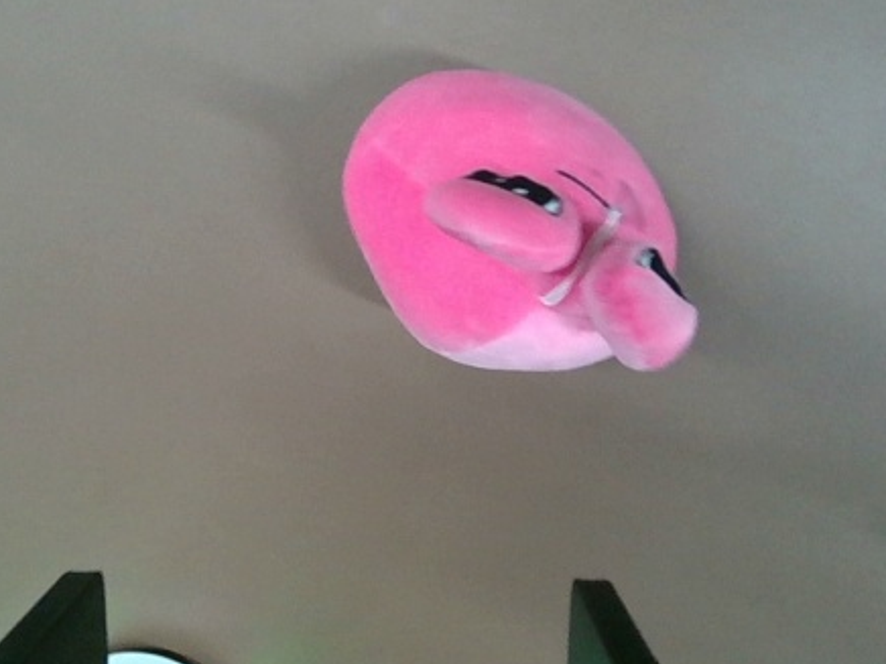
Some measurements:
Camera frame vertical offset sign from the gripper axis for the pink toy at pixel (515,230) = up
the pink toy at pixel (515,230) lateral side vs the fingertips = right
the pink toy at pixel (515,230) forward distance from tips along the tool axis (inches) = 5.4
